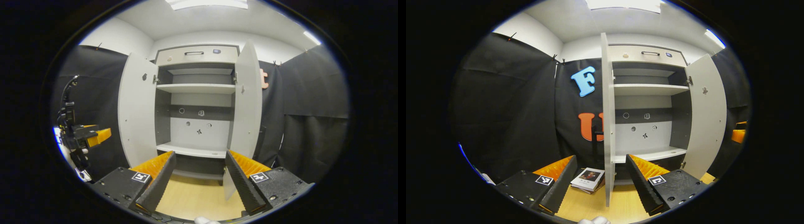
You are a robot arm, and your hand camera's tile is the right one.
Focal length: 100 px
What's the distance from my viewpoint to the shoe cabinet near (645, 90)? 444 mm from the camera.
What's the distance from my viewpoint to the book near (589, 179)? 468 mm from the camera.
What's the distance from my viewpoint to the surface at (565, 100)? 855 mm from the camera.
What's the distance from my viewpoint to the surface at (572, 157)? 134 mm from the camera.
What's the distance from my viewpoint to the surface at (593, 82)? 847 mm from the camera.
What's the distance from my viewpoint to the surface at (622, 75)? 621 mm from the camera.
